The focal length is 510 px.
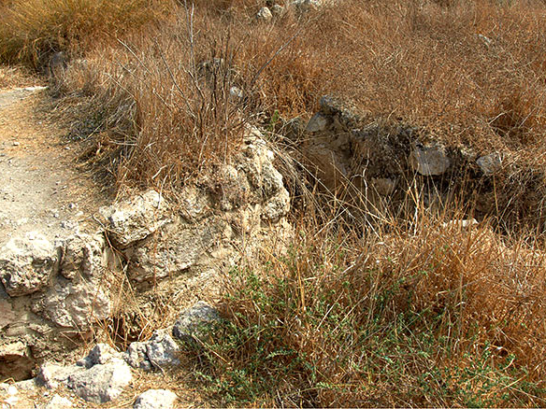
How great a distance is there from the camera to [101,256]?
9.70ft

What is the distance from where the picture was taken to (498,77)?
4.91 m

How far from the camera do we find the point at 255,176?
144 inches

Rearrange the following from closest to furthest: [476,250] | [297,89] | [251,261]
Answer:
[476,250] → [251,261] → [297,89]

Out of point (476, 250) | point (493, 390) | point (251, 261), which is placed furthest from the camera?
point (251, 261)

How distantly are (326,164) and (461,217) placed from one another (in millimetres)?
1867

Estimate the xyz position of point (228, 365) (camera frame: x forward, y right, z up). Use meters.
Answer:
(2.53, -0.22, -0.79)

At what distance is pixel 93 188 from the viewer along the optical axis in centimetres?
330

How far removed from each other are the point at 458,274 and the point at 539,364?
1.81 feet

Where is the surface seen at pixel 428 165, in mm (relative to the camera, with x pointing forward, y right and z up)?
(4256, 1283, 320)

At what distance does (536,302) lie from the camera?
2586mm

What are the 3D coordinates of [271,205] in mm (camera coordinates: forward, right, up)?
(3809, -10, -10)

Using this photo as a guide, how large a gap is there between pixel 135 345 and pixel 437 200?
8.81 feet

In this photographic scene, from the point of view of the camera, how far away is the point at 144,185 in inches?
128

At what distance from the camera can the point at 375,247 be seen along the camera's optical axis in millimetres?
2873

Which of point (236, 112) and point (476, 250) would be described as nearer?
point (476, 250)

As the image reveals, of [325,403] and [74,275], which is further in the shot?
[74,275]

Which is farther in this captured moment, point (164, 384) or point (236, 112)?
point (236, 112)

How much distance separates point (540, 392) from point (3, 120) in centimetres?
432

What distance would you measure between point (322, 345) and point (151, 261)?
4.13 ft

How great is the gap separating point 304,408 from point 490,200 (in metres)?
2.55

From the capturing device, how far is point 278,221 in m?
3.88

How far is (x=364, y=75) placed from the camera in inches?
194
